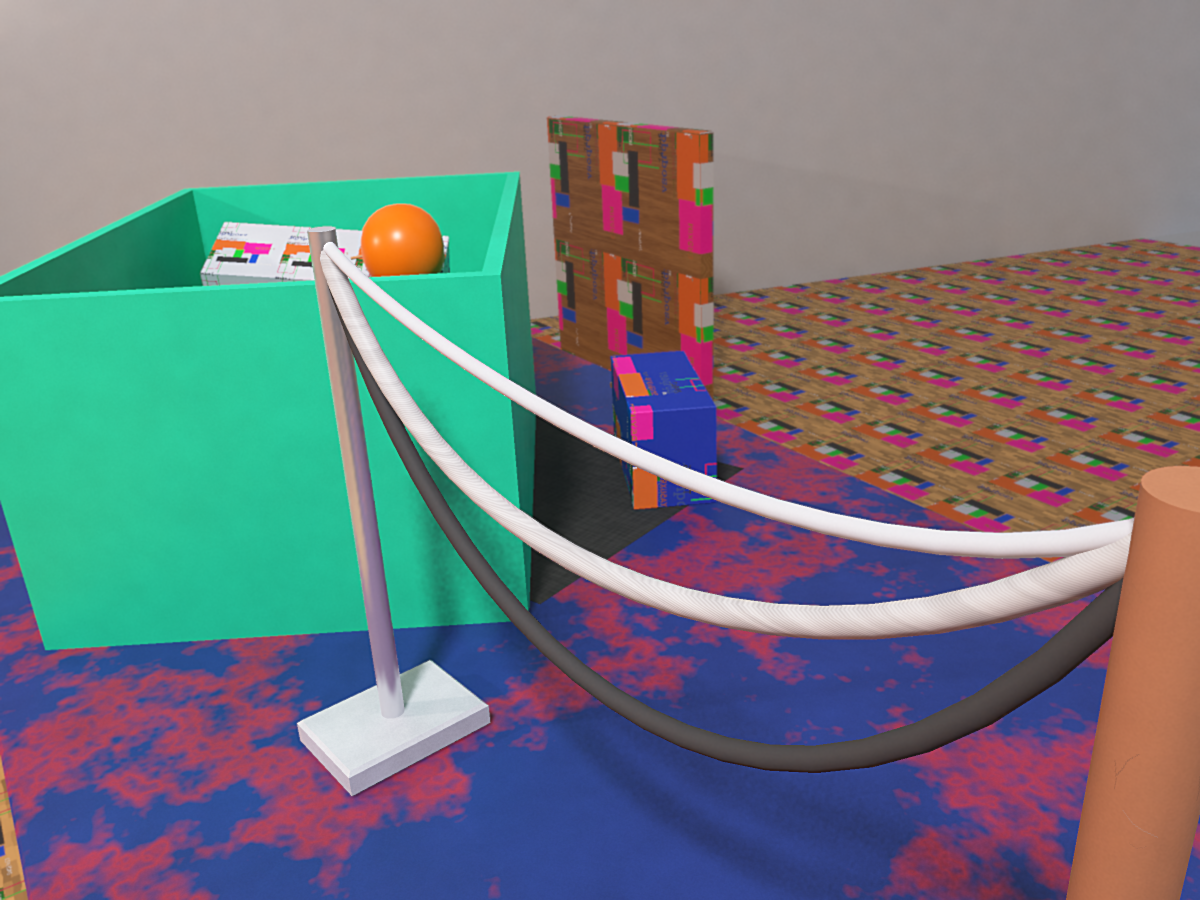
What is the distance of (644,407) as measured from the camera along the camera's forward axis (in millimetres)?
759

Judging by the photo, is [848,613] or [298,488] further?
[298,488]

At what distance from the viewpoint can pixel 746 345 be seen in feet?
11.958

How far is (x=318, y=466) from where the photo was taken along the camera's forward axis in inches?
23.59

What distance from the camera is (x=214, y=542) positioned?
2.018ft

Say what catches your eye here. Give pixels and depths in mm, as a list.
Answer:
- box (663,423): 756 mm

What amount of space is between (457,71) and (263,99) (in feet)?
2.214

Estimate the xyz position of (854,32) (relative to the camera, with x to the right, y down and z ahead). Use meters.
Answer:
(1.010, -1.656, 4.084)

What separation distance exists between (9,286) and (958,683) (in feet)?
1.931

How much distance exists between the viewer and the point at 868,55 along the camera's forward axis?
4138 millimetres

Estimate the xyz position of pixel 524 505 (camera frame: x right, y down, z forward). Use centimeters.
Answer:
(-4.9, 3.6, 67.4)

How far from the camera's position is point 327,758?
1.694 ft

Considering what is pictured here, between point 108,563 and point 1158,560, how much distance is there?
58.6 centimetres

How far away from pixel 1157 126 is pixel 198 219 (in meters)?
4.955

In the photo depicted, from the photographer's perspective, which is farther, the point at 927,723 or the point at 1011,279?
the point at 1011,279

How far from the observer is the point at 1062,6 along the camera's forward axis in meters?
4.340

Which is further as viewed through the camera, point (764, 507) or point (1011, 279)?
point (1011, 279)

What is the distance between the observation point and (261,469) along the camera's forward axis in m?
0.598
